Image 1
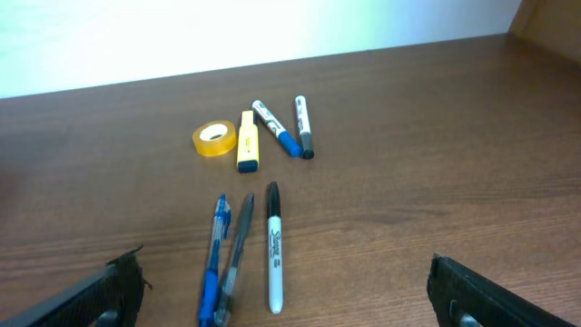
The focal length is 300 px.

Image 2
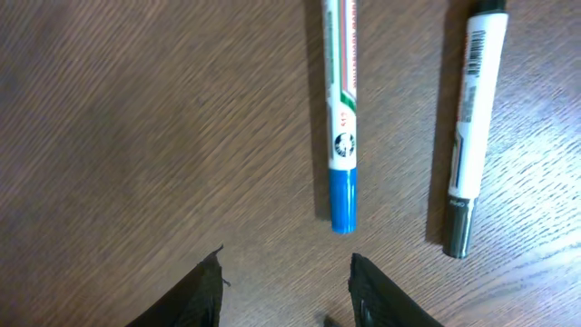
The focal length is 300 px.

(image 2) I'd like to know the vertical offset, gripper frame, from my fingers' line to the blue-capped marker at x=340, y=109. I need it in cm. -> up 3.3 centimeters
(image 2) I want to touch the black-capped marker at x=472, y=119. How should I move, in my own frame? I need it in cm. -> right 9.6 centimeters, then up 2.8 centimeters, then forward 7.7 centimeters
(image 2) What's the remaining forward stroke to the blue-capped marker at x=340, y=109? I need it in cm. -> 7.7 centimeters
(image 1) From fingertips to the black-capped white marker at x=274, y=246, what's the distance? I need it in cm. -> 17.1 centimeters
